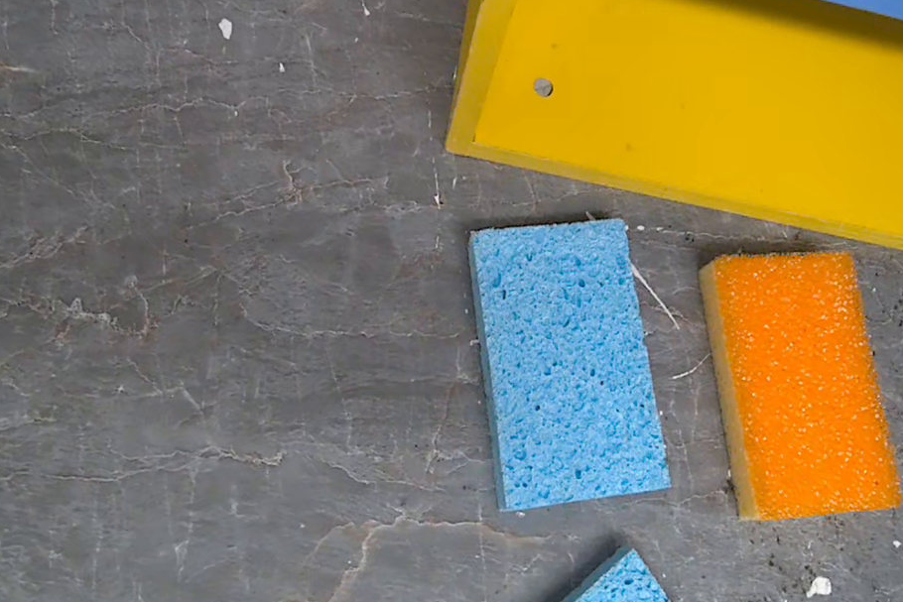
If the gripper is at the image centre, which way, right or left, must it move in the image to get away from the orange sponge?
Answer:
left
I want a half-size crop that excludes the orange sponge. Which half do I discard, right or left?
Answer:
right
